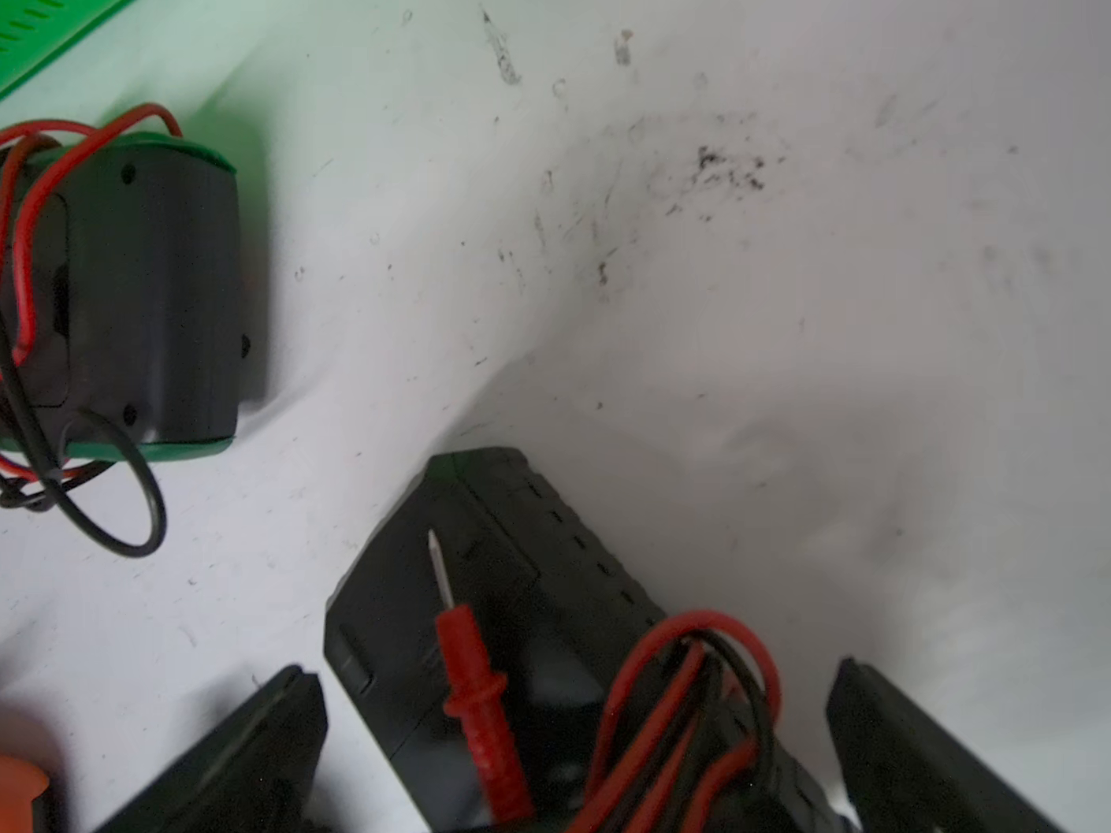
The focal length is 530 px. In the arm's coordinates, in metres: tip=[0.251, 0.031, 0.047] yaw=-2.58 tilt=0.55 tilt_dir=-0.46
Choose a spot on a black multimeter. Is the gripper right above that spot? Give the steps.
Black multimeter: pixel (466, 575)
Going straight down, the gripper lands at: (574, 691)
Error right in the picture: about -0.023 m
Error up in the picture: about 0.017 m
Picture right, in the arm's axes = (cos(yaw), sin(yaw)) = (cos(-2.58), sin(-2.58)) = (-0.846, -0.533)
Picture up, in the arm's axes = (-sin(yaw), cos(yaw)) = (0.533, -0.846)
Move = error right * picture right + error up * picture up = -0.023 * (-0.846, -0.533) + 0.017 * (0.533, -0.846) = (0.029, -0.002) m
Goal = tip + move = (0.251, 0.031) + (0.029, -0.002) = (0.280, 0.029) m
Distance to move = sqrt(0.029^2 + (-0.002)^2) = 0.029 m
Lined up (within 0.02 m)? 0.029 >= 0.02, so no
